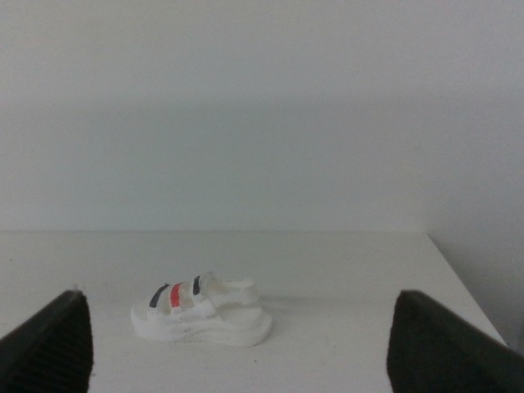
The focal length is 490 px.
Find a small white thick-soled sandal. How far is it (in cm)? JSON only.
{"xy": [200, 311], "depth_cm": 43.1}
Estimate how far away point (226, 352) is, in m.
0.429
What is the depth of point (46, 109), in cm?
63.6
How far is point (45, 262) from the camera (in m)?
0.611
